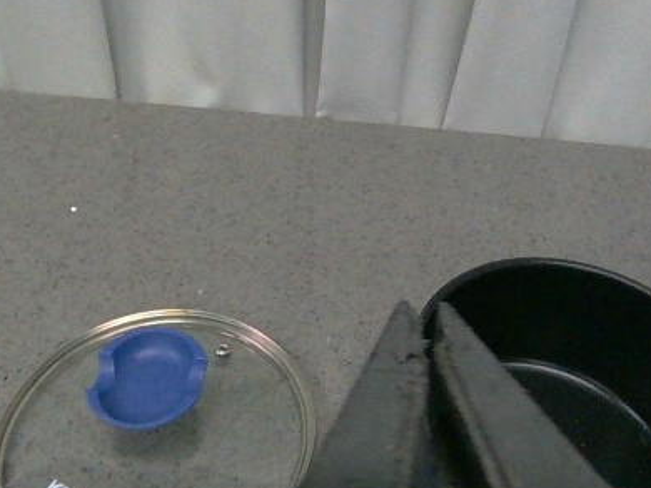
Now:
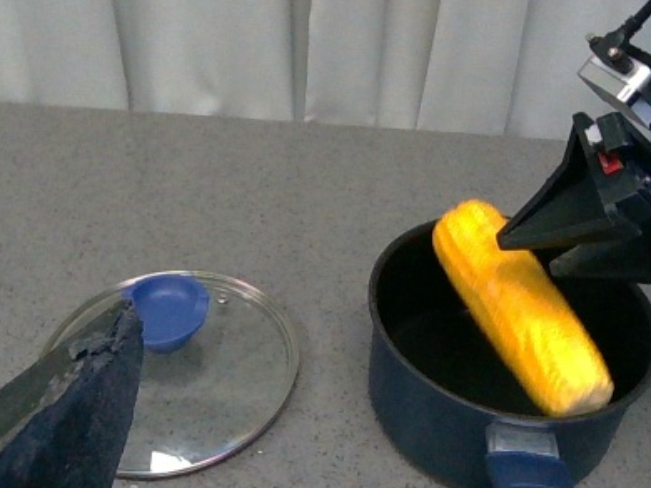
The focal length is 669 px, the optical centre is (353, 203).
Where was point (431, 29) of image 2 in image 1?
[465, 16]
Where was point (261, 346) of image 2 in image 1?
[269, 410]
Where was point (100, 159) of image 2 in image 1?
[82, 161]
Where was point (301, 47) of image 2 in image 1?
[314, 34]
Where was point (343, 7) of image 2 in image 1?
out of view
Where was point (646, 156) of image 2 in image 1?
moved
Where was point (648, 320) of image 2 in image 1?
out of view
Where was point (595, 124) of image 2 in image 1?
moved
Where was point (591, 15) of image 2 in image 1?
out of view
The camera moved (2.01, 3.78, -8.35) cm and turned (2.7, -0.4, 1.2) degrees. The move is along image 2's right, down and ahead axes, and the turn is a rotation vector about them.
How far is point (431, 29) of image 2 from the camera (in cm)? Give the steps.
In image 1: (465, 16)
Lens distortion: small
With the camera's turn undone = (465, 16) rotated by (-2.7, 0.4, -1.2) degrees = (465, 47)
Parallax in x = 465 − 431 = 34 px
Pixels from centre = 465 − 353 = 112 px
Depth = (focal length × move right − pixels from centre × move ahead) / parallax = (669 × 2.01 − 112 × (-8.35)) / 34 = (1344.69 − (-935.2)) / 34 = 2279.89 / 34 = 67.1 cm
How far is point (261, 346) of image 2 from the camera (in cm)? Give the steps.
In image 1: (269, 410)
Lens distortion: small
With the camera's turn undone = (269, 410) rotated by (-2.7, 0.4, -1.2) degrees = (277, 447)
Parallax in y = 447 − 346 = 101 px
Pixels from centre = 447 − 203 = 244 px
Depth = (focal length × move down − pixels from centre × move ahead) / parallax = (669 × 3.78 − 244 × (-8.35)) / 101 = (2528.82 − (-2037.4)) / 101 = 4566.22 / 101 = 45.2 cm
